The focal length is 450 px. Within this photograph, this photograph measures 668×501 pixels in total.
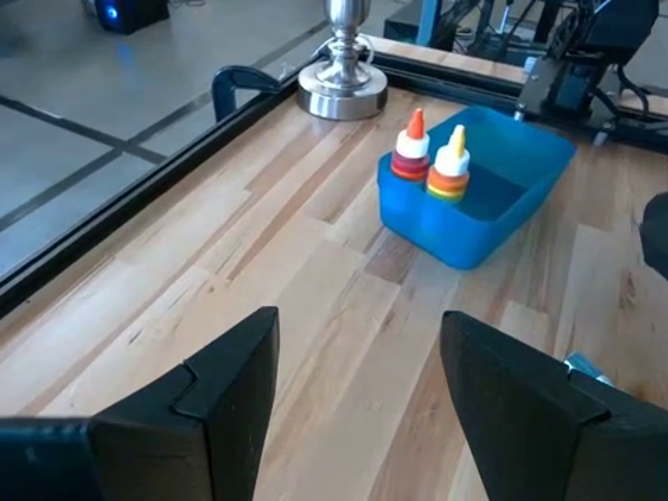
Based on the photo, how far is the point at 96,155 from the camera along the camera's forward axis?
2062mm

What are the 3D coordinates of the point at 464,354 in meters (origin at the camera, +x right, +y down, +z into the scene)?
(0.027, 0.022, 0.094)

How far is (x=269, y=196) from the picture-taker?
501 millimetres

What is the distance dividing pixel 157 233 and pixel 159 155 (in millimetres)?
1811

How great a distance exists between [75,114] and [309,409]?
99.87 inches

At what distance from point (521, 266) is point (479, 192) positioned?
0.357 ft

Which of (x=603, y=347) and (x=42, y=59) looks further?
(x=42, y=59)

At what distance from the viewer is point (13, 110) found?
232.2 cm

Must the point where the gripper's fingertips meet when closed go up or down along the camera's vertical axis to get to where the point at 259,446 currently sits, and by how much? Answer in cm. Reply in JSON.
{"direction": "down", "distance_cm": 1.8}

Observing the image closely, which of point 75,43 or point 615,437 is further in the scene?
point 75,43

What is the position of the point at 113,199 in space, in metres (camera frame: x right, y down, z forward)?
(-0.224, -0.051, 0.452)

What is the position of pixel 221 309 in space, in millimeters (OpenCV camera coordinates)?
(-96, 51, 383)

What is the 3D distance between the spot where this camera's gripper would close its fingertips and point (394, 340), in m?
0.265

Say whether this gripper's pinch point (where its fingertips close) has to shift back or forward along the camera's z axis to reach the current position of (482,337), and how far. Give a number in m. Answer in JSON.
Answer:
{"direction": "back", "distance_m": 0.020}

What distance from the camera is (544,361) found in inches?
3.12

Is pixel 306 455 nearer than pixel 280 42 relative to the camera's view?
Yes

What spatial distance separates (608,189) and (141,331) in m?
0.524

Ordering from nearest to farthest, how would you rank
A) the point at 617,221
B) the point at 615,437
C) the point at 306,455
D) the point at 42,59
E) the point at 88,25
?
the point at 615,437
the point at 306,455
the point at 617,221
the point at 42,59
the point at 88,25

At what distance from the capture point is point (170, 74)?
2.706 metres

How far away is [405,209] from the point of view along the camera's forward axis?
0.416 meters

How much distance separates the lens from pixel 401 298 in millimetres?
399

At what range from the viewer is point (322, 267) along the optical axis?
1.391ft

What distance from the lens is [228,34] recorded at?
3.190 metres

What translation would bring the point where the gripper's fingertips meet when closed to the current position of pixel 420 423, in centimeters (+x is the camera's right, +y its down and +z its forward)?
(5.2, 10.2, 20.5)

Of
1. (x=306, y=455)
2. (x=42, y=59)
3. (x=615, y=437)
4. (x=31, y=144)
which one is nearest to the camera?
(x=615, y=437)

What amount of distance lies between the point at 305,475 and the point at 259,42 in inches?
128.98

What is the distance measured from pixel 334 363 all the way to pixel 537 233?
26.4cm
